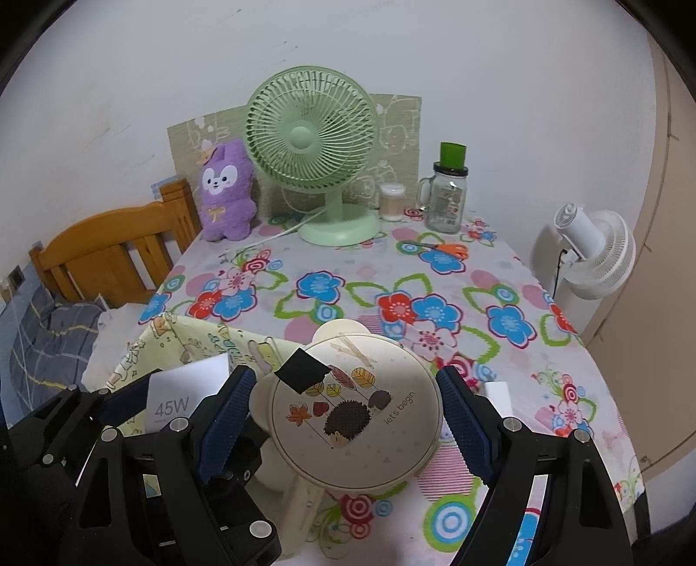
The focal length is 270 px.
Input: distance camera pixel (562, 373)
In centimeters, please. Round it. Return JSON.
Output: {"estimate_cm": 25}
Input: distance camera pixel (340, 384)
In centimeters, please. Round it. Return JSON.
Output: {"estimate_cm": 11}
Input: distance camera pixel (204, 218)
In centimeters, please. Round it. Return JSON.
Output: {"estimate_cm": 51}
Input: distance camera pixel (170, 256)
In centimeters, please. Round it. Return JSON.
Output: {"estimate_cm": 66}
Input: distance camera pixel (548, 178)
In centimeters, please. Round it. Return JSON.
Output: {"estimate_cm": 56}
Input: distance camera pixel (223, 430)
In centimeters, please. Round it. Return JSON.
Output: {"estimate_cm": 8}
